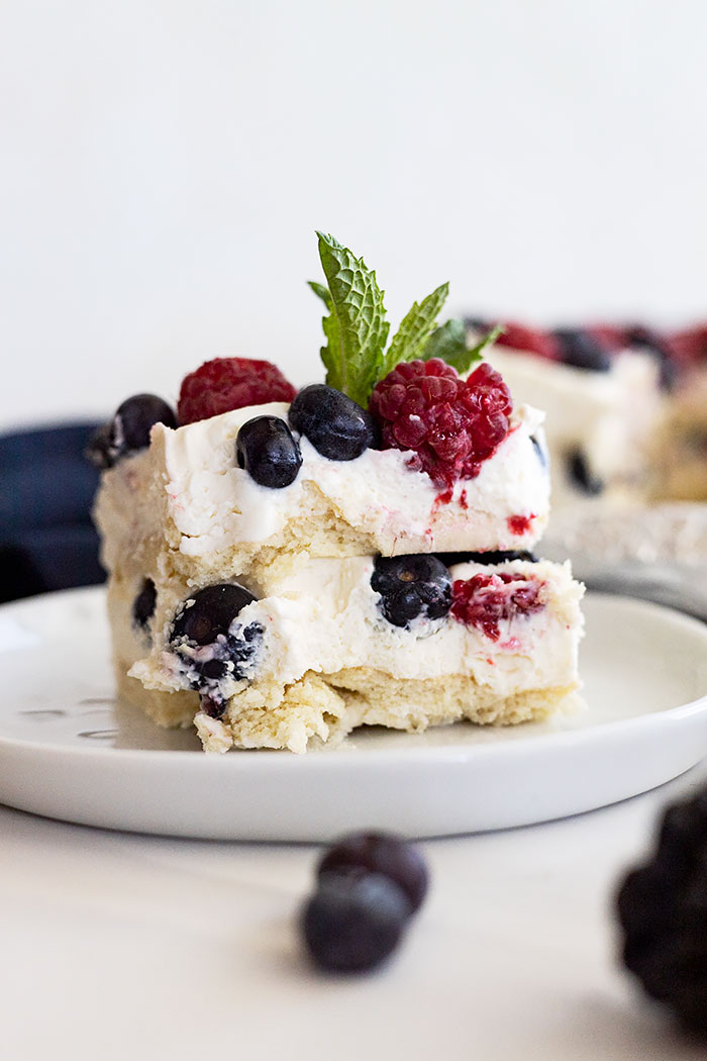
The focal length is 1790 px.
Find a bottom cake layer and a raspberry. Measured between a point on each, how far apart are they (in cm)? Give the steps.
Bottom cake layer: pixel (350, 650), depth: about 29.5 cm
Raspberry: pixel (442, 417), depth: about 29.0 cm
Offset across the image: about 4.1 cm
Depth offset = 29.5 - 29.0 = 0.5 cm
Distance = sqrt(offset across the image^2 + depth offset^2) = sqrt(4.1^2 + 0.5^2) = 4.1 cm
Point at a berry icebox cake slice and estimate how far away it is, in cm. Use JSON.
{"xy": [334, 539], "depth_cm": 29.7}
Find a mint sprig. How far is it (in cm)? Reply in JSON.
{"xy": [371, 325], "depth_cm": 30.1}
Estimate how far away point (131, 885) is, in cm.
25.6
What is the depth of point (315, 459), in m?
0.291
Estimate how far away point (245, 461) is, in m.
0.288
